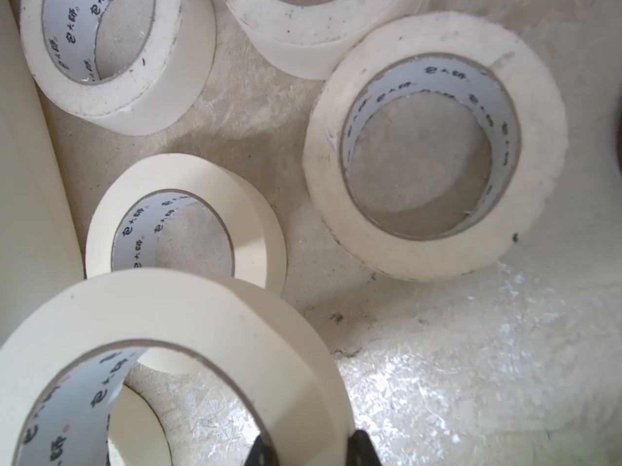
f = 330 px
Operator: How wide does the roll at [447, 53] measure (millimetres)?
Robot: About 114 millimetres.
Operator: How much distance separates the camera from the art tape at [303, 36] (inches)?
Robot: About 6.6 inches.
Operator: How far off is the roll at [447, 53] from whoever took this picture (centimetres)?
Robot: About 15.3 centimetres.
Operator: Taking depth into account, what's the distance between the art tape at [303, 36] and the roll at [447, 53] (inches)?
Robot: About 2.8 inches.
